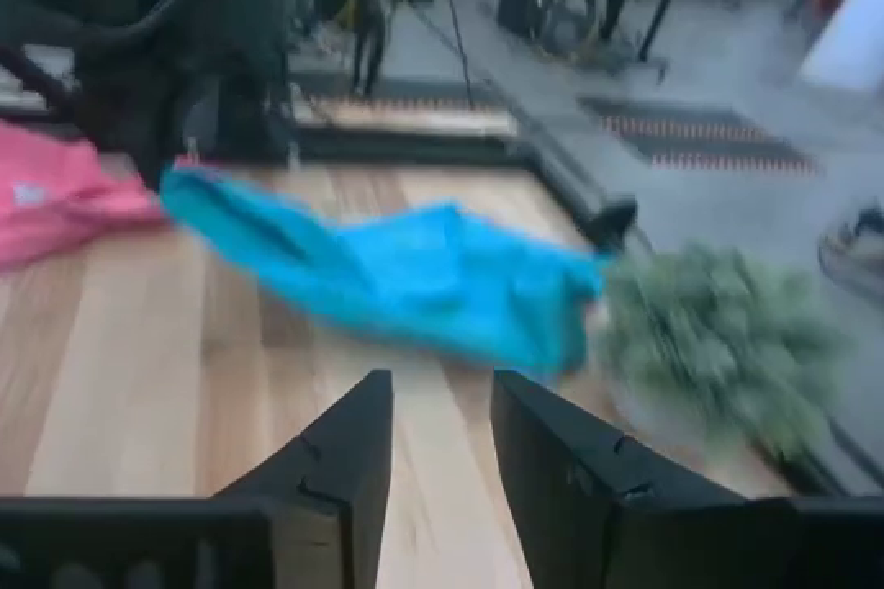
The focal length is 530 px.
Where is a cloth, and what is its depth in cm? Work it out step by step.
Location: (419, 277)
Edge pixels: (165, 207), (583, 312)
Span in the image = √((583 − 165)² + (312 − 207)²) = 431 px
True span ≈ 31.9 cm
Distance from the camera = focal length × true span ÷ span in the image = 530 × 31.9 ÷ 431 = 39.2 cm
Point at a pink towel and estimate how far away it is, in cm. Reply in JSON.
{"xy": [20, 197], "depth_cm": 44.7}
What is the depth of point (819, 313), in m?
0.307
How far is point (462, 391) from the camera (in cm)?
39.2
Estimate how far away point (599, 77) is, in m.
4.180
